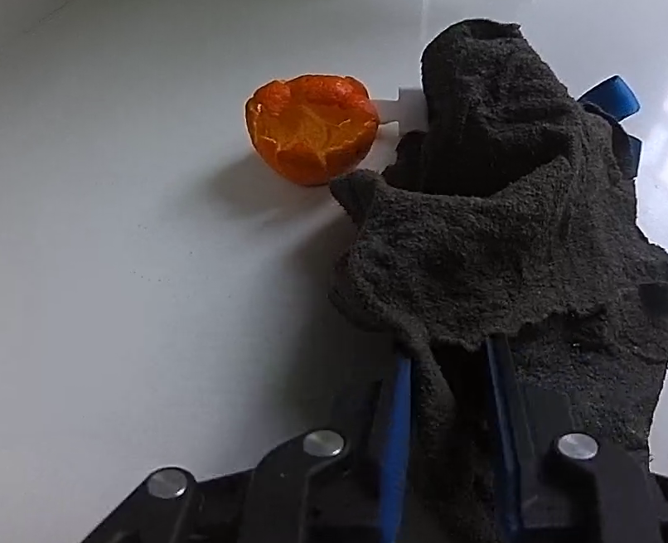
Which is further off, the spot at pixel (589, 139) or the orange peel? The orange peel
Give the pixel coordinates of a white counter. (34, 243)
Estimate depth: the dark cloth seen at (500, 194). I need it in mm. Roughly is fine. Roughly 122 mm
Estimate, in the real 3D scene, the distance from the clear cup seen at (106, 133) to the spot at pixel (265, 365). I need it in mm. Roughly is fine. No clear cup in view
